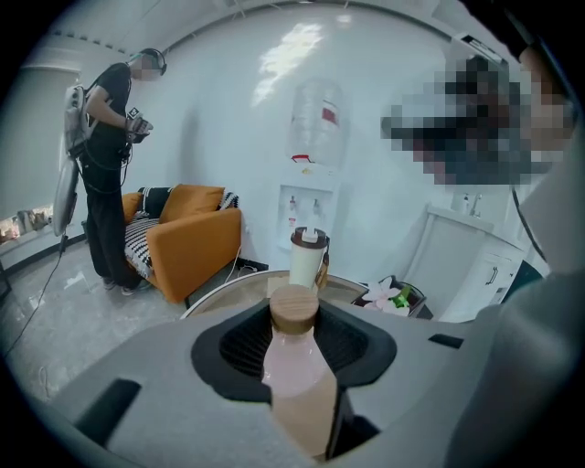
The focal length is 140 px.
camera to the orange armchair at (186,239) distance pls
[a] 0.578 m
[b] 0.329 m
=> [a] 0.578 m
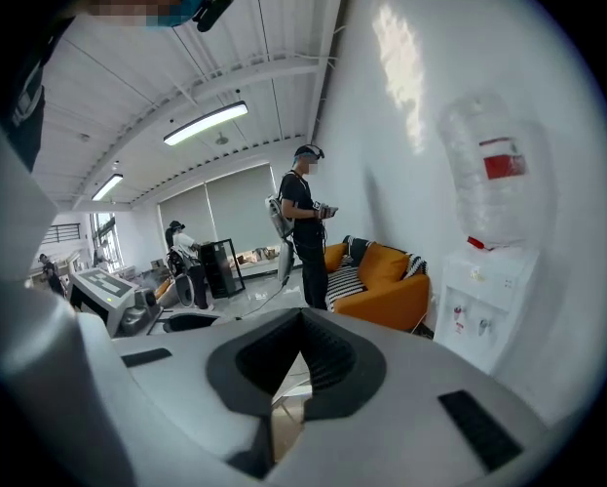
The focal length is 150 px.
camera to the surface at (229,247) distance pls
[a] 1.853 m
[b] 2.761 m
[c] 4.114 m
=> [b] 2.761 m
